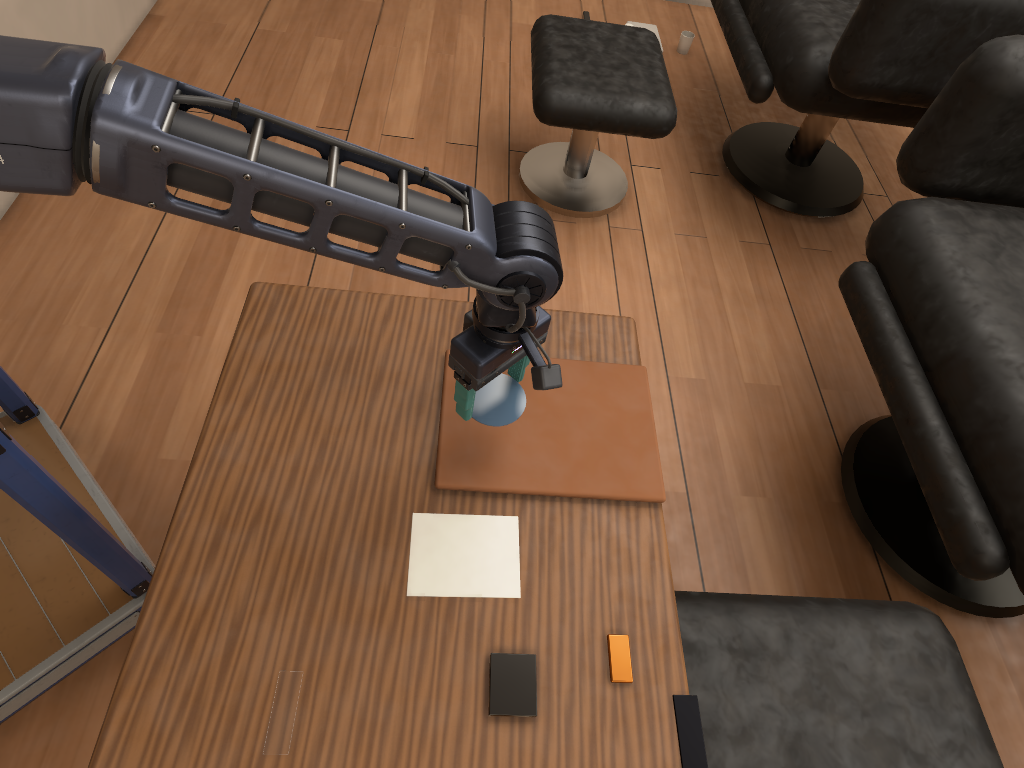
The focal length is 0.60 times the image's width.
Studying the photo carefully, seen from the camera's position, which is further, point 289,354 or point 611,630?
point 289,354

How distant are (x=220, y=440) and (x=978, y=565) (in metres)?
1.289

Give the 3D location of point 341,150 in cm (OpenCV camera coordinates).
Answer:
(-14.0, -19.2, 51.3)

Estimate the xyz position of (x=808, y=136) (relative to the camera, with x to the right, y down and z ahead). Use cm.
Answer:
(122.5, -102.2, 257.9)

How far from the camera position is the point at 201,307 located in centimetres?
191.1

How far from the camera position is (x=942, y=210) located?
1.459 metres

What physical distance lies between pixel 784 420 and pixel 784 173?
4.100 ft

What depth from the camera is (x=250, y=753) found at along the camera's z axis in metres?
0.600

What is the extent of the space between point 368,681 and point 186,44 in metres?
2.998

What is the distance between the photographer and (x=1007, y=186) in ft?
4.938

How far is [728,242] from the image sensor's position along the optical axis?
2.432 m

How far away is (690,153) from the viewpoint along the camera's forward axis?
2749 mm

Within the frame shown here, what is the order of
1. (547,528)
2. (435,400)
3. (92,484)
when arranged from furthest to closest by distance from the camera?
(92,484) > (435,400) > (547,528)

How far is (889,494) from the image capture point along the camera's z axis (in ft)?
5.868

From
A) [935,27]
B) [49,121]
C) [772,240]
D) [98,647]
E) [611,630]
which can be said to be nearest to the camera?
[49,121]

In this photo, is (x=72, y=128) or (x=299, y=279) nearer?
(x=72, y=128)

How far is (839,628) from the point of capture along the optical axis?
3.317ft

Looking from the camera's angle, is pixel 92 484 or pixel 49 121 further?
pixel 92 484

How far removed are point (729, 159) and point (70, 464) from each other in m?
2.593

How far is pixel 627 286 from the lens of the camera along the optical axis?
7.269 feet

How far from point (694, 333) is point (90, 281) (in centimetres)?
193.0

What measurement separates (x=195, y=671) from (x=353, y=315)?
497 millimetres

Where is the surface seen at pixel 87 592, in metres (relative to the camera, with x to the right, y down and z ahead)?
(-0.860, 0.422, 1.265)
